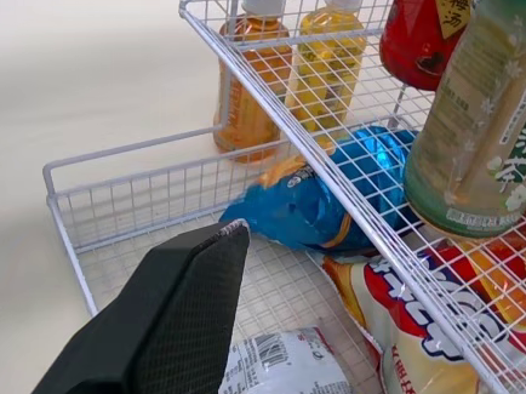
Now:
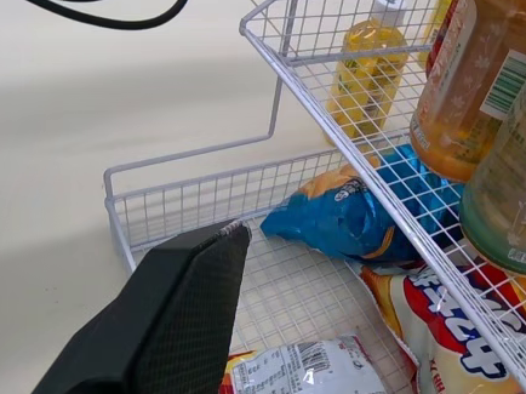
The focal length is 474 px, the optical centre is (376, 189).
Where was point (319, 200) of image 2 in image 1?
[274, 189]
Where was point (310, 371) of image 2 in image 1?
[268, 364]
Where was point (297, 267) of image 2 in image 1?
[258, 261]
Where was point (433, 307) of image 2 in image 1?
[393, 292]
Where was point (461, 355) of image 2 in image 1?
[422, 340]
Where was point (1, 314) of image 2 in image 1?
out of view
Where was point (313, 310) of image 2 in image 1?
[274, 304]
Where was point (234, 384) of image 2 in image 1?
hidden
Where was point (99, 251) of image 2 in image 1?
[46, 252]
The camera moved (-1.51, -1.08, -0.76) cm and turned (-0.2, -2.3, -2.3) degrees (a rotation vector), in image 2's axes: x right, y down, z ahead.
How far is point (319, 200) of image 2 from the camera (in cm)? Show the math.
In image 1: (274, 189)
Lens distortion: small
Without the rotation = (274, 189) rotated by (0.2, 2.3, 2.3) degrees = (294, 184)
Shift in x = 294 - 319 = -25 px
Pixels from centre = 294 - 376 = -82 px
Depth = (focal length * move right - pixels from centre * move ahead) / shift = (474 * (-1.51) - (-82) * (-0.76)) / (-25) = (-715.74 - 62.32) / (-25) = -778.06 / (-25) = 31.1 cm
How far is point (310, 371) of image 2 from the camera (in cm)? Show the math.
In image 1: (268, 364)
Lens distortion: small
Without the rotation = (268, 364) rotated by (0.2, 2.3, 2.3) degrees = (281, 357)
Shift in x = 281 - 310 = -29 px
Pixels from centre = 281 - 376 = -95 px
Depth = (focal length * move right - pixels from centre * move ahead) / shift = (474 * (-1.51) - (-95) * (-0.76)) / (-29) = (-715.74 - 72.2) / (-29) = -787.94 / (-29) = 27.2 cm
